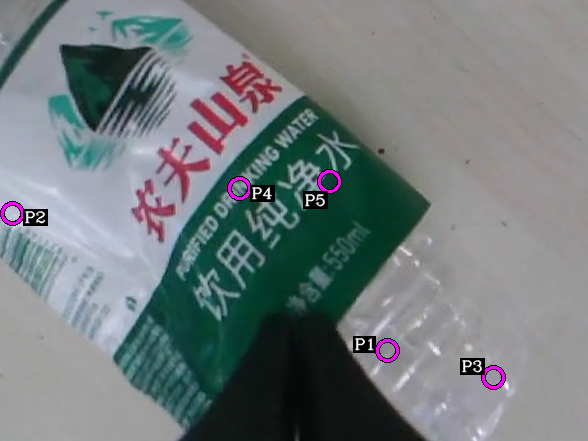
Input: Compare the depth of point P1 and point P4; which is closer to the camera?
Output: point P4
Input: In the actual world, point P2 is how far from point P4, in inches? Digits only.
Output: 2.0
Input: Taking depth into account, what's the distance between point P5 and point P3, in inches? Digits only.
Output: 3.2
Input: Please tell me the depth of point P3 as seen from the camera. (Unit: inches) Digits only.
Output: 6.5
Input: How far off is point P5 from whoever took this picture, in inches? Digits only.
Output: 4.7
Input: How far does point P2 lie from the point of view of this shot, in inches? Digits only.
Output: 5.3
